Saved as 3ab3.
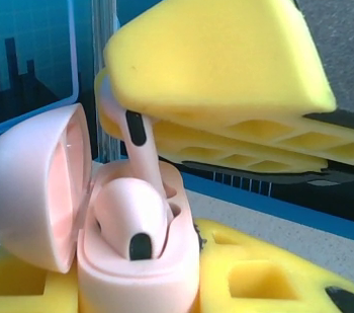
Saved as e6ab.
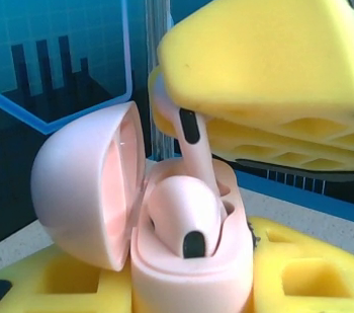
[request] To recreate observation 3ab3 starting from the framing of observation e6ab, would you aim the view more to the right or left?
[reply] right
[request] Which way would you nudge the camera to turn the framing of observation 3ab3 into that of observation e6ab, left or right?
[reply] left
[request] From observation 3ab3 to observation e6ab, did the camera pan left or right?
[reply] left
